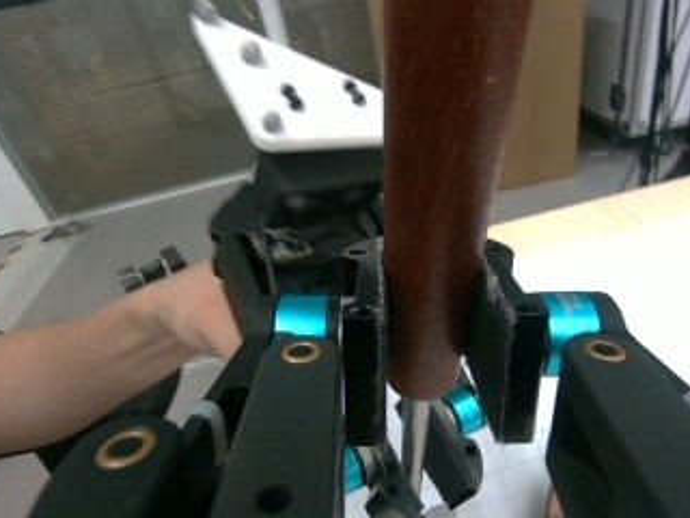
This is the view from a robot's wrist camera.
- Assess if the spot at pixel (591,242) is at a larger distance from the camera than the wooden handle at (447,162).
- yes
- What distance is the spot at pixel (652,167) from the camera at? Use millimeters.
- 1128 mm
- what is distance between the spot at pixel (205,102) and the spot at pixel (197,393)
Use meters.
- 1.634 m
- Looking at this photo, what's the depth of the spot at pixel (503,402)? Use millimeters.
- 79 mm
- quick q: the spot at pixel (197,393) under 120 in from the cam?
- yes
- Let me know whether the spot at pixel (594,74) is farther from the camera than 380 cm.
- no
